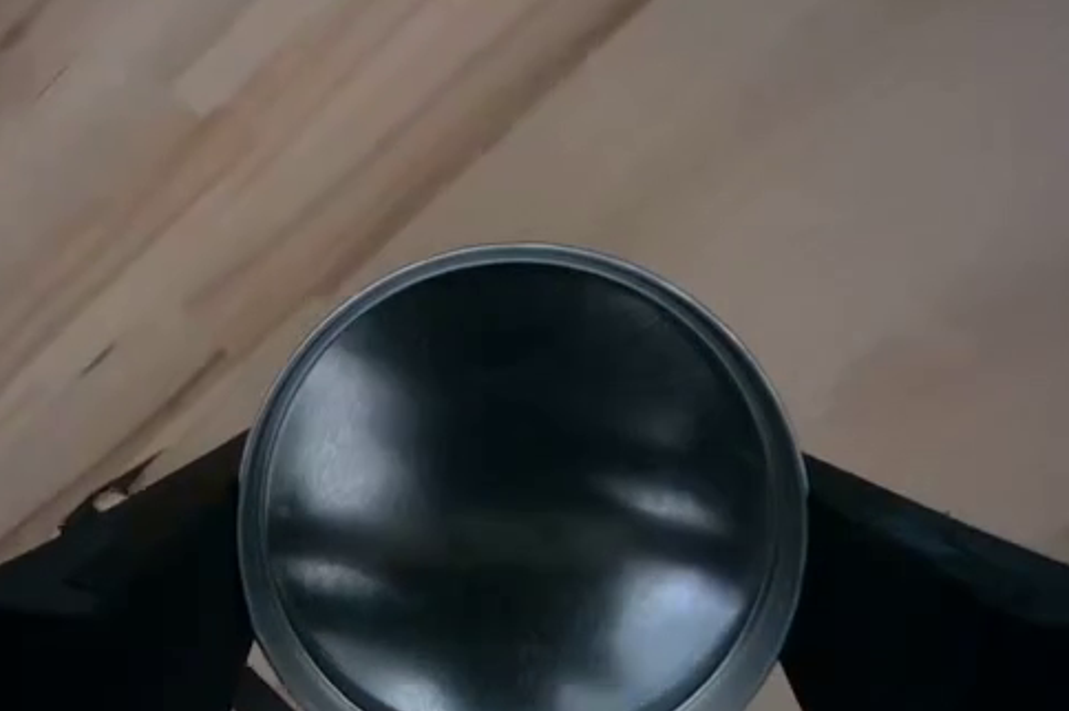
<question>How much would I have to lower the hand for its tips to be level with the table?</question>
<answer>0.095 m.</answer>
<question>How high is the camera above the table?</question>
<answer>0.202 m.</answer>
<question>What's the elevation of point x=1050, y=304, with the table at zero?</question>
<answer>0.000 m.</answer>
